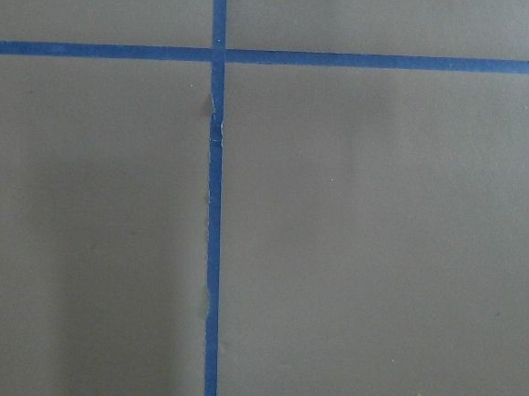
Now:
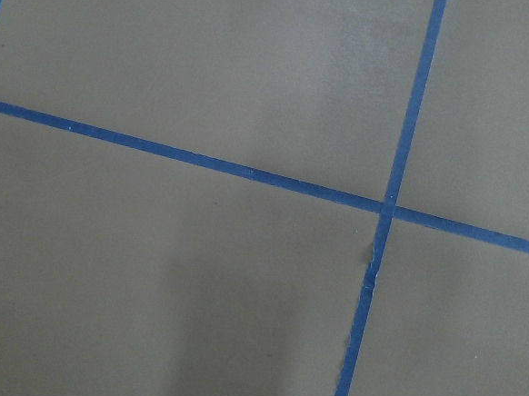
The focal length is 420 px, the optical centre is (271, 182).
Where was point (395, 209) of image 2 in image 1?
[226, 53]
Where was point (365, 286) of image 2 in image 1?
[213, 139]
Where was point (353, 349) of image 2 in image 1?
[214, 204]
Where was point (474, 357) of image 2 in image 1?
[331, 180]
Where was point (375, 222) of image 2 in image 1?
[209, 71]
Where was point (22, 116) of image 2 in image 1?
out of view
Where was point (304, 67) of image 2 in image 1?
out of view
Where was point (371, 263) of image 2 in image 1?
[213, 115]
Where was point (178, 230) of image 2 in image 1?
out of view
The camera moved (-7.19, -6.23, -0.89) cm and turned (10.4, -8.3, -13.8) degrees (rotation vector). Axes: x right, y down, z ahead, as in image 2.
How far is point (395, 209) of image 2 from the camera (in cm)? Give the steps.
Same point in image 1: (226, 53)
Lens distortion: small
With the camera's turn undone = (226, 53) rotated by (-10.4, 8.3, 13.8) degrees = (309, 133)
Disparity in x = 309 - 395 = -86 px
Pixels from centre = 309 - 271 = 38 px
Depth = (focal length * move right - pixels from centre * move ahead) / disparity = (420 * (-7.19) - 38 * (-0.89)) / (-86) = (-3019.8 - (-33.82)) / (-86) = -2985.98 / (-86) = 34.7 cm
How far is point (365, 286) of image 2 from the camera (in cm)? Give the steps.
Same point in image 1: (213, 139)
Lens distortion: small
With the camera's turn undone = (213, 139) rotated by (-10.4, 8.3, 13.8) degrees = (277, 210)
Disparity in x = 277 - 365 = -88 px
Pixels from centre = 277 - 271 = 6 px
Depth = (focal length * move right - pixels from centre * move ahead) / disparity = (420 * (-7.19) - 6 * (-0.89)) / (-88) = (-3019.8 - (-5.34)) / (-88) = -3014.46 / (-88) = 34.3 cm
